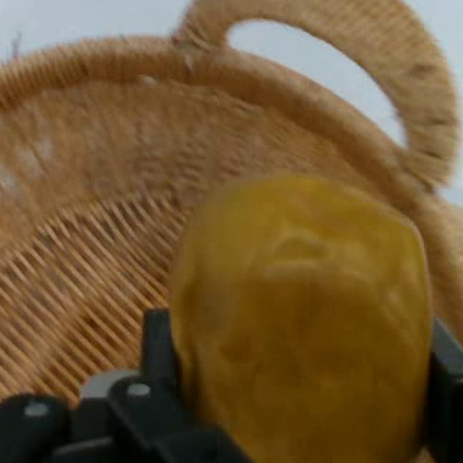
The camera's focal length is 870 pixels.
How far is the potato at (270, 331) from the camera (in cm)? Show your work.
True size ≈ 4.5 cm
Edge pixels: (171, 331), (430, 331)
Size in pixels = 430 - 171 = 259 px
Distance from the camera = focal length · true size / size in pixels = 870 · 4.5 / 259 = 15.1 cm
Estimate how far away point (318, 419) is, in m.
0.148
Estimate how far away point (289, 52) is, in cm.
40.9
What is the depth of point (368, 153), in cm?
29.3
